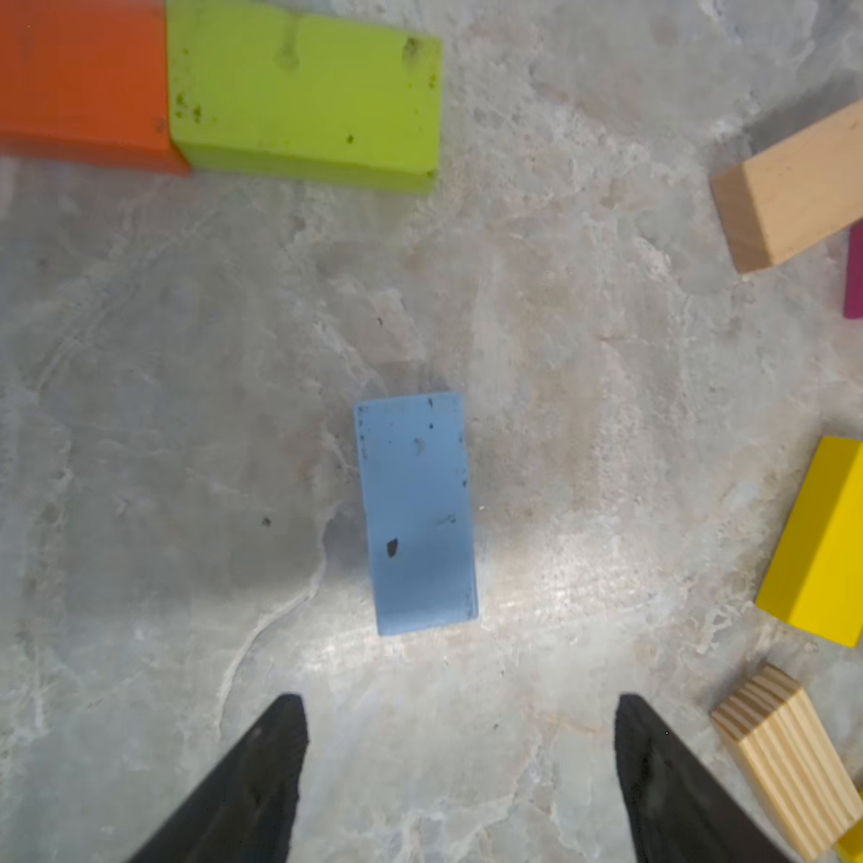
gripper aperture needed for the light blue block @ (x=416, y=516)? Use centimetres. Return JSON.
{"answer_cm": 2.8}

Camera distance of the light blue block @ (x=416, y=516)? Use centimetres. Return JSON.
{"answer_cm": 12.8}

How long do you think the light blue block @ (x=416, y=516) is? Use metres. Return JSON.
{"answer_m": 0.059}

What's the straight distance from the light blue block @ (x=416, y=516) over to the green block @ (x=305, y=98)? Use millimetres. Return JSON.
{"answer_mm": 97}

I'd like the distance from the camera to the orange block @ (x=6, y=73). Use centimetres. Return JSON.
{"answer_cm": 10.2}

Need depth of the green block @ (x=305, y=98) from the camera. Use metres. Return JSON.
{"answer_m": 0.112}

